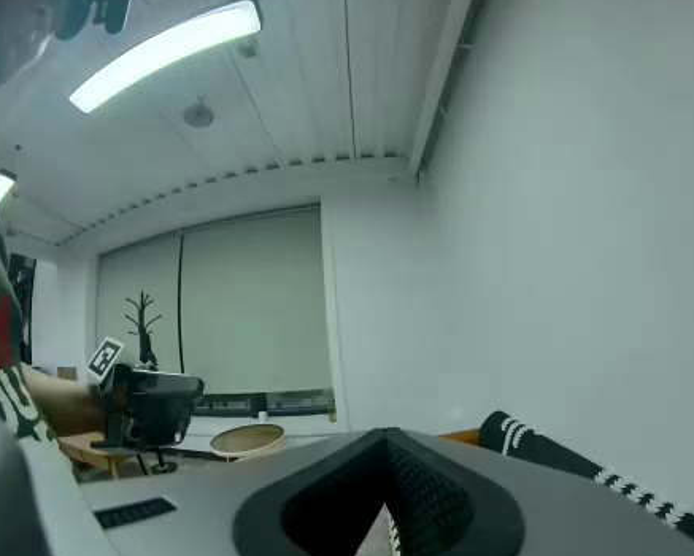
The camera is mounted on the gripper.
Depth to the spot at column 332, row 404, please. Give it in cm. That's 213.2 centimeters.
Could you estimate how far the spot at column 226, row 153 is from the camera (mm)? That's 2057 millimeters.
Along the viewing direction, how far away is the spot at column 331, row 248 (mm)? Its depth is about 2188 millimeters.
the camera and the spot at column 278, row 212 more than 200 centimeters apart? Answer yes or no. Yes.
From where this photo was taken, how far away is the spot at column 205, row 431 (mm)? Looks like 1932 millimeters.
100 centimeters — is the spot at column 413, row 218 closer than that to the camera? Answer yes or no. No.
